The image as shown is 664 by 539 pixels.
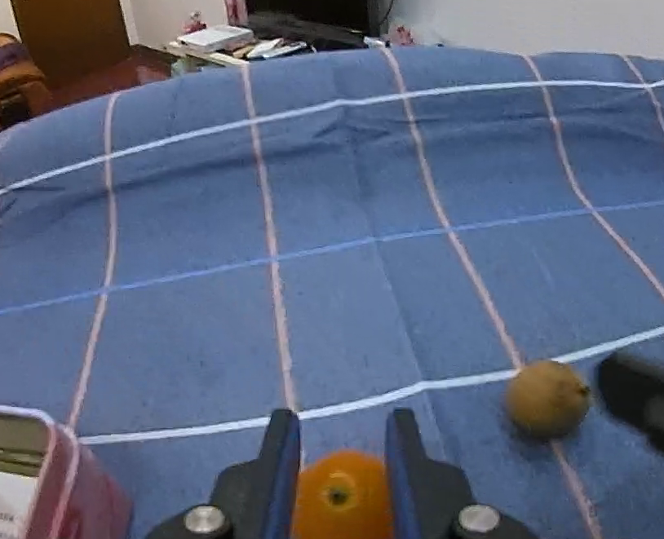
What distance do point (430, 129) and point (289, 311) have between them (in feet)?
0.452

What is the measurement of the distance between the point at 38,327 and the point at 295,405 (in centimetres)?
14.6

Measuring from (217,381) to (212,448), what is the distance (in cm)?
3.1

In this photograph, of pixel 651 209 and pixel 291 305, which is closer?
pixel 291 305

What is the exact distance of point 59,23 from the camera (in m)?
3.238

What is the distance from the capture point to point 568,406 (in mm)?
146

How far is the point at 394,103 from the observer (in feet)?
0.907

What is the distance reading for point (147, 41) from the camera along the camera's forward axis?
11.715ft

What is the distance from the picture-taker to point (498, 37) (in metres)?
1.210

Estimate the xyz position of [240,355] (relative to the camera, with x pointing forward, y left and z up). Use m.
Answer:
(0.199, 0.037, -0.035)

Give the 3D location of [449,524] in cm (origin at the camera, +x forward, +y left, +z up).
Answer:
(7.5, -2.0, -4.3)

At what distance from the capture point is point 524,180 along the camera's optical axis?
27.0 centimetres

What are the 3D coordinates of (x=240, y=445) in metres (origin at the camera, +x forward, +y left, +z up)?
(0.166, 0.033, -0.062)

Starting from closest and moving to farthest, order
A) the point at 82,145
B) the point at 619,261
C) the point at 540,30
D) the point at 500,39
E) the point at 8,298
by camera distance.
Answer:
the point at 619,261
the point at 8,298
the point at 82,145
the point at 540,30
the point at 500,39

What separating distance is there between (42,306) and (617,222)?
31.6 cm

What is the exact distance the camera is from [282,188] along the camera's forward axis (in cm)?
26.8

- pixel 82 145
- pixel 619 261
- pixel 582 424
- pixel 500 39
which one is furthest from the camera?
pixel 500 39

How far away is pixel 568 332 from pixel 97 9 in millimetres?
4380

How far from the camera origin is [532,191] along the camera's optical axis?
10.48 inches

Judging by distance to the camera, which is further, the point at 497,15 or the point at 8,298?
the point at 497,15

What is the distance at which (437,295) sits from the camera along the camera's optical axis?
0.215 metres

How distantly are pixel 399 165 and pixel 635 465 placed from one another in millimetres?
193

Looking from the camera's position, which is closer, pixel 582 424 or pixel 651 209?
pixel 582 424
